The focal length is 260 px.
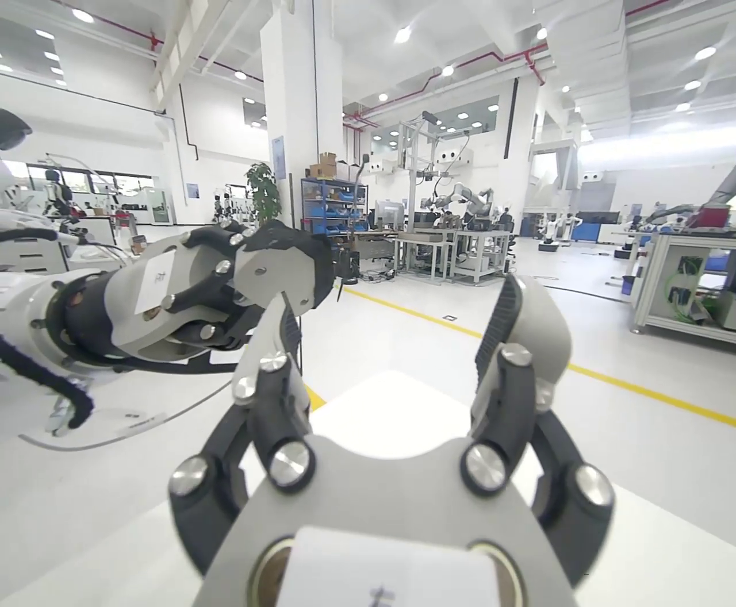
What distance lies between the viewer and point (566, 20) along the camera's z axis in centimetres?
354.1

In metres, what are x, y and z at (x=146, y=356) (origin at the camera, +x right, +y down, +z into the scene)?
(-0.137, 0.041, 0.145)

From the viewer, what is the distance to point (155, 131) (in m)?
5.454

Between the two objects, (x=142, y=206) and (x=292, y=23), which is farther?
(x=142, y=206)

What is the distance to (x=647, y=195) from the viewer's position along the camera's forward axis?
18.375 feet

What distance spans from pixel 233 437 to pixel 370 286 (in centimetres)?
353.3

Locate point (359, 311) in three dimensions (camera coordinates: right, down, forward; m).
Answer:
(-0.318, 0.294, 2.710)

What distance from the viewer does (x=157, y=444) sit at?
1.164 meters

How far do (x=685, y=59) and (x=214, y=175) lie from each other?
9.175 m

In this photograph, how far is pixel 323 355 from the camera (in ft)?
6.158

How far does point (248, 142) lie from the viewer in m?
6.046

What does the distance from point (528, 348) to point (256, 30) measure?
22.028 ft

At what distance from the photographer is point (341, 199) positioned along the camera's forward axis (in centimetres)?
441.4

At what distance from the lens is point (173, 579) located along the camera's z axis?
23.8 centimetres

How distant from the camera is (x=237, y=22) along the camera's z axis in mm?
4263

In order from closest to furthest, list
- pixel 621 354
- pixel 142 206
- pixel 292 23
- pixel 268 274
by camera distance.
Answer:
pixel 268 274 → pixel 621 354 → pixel 292 23 → pixel 142 206

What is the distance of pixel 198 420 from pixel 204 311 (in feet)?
5.248

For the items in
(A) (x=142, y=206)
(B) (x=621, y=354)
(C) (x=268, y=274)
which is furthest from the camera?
(A) (x=142, y=206)

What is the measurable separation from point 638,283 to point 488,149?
194.81 inches

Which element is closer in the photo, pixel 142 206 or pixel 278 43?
pixel 278 43

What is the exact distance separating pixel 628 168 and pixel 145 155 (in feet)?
34.640

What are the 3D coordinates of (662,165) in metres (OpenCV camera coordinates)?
(5.812, -2.515, 5.459)

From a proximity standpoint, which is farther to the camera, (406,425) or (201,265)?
(406,425)
